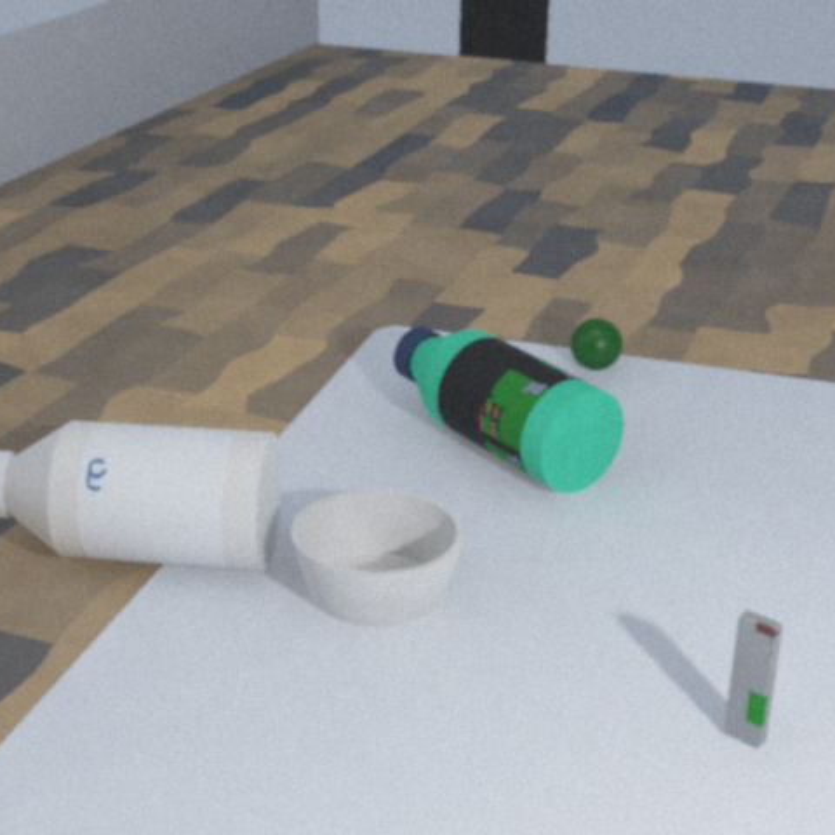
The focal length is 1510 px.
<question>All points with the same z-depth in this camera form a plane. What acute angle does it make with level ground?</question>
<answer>Roughly 65 deg.</answer>
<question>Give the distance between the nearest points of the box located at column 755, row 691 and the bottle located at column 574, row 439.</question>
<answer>Roughly 181 millimetres.</answer>
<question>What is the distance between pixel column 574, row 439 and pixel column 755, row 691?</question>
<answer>Roughly 201 millimetres.</answer>
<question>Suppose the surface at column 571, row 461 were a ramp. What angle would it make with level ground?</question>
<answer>Roughly 90 deg.</answer>
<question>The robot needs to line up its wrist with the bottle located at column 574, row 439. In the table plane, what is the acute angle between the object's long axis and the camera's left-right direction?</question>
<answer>Roughly 53 deg.</answer>
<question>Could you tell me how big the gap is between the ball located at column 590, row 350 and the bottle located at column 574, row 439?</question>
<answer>Roughly 69 millimetres.</answer>
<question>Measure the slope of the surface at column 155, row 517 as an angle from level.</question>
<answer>Roughly 80 deg.</answer>
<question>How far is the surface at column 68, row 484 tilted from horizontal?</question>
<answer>Roughly 57 deg.</answer>
